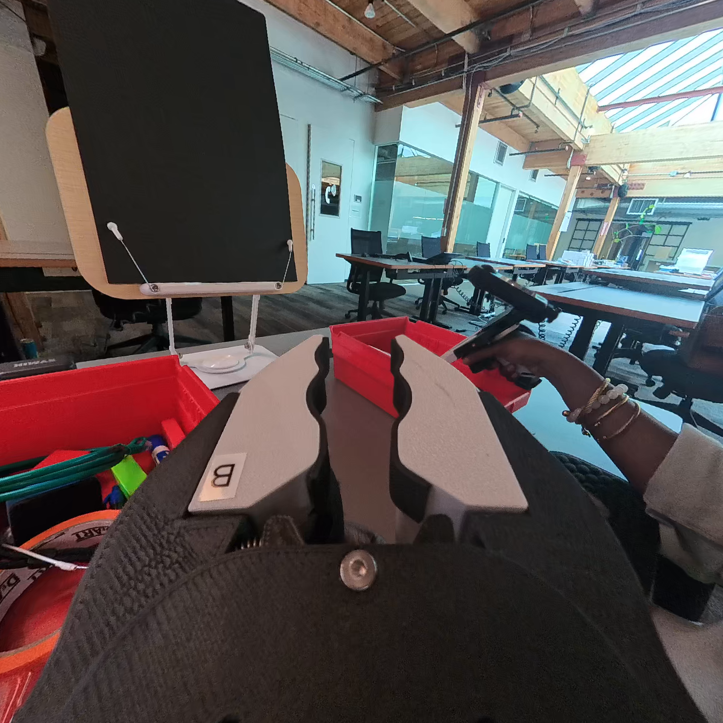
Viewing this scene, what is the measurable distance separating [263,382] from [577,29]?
5.066 m

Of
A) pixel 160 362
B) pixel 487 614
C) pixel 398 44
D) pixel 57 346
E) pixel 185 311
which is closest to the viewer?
pixel 487 614

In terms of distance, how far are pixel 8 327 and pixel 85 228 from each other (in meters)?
1.688

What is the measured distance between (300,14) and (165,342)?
4.180 metres

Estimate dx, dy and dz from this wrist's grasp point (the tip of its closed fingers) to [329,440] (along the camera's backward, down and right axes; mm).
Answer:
(-266, 117, -42)

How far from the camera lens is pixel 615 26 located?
2.994 m

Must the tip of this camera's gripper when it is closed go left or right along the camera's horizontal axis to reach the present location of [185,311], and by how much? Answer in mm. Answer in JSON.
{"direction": "left", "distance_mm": 1057}

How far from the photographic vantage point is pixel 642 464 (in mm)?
306

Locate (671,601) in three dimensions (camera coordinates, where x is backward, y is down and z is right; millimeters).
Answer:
(-269, 213, 275)

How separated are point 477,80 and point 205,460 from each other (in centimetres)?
559.3

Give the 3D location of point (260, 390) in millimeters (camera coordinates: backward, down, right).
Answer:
(-94, 9, -31)

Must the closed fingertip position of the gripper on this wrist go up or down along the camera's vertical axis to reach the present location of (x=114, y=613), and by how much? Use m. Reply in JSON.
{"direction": "down", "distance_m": 0.049}

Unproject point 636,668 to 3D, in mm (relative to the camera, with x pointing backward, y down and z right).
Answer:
(-43, 43, 39)

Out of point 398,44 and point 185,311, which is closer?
point 185,311

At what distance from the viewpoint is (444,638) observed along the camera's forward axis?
0.138ft

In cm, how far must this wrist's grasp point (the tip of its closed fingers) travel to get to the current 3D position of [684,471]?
34.4

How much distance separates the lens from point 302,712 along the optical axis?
0.121 ft

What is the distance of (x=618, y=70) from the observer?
13.652ft

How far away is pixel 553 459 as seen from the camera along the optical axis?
72 mm

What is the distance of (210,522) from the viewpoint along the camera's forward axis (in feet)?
0.198

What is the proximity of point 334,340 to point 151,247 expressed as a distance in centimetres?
30.3

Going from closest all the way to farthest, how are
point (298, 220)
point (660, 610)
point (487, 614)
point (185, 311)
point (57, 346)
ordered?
point (487, 614) → point (660, 610) → point (298, 220) → point (185, 311) → point (57, 346)

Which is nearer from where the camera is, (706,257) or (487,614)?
(487,614)

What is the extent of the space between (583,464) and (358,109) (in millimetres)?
6289

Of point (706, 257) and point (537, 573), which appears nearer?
point (537, 573)

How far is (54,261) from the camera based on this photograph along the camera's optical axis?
1.252 metres

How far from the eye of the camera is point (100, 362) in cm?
55.2
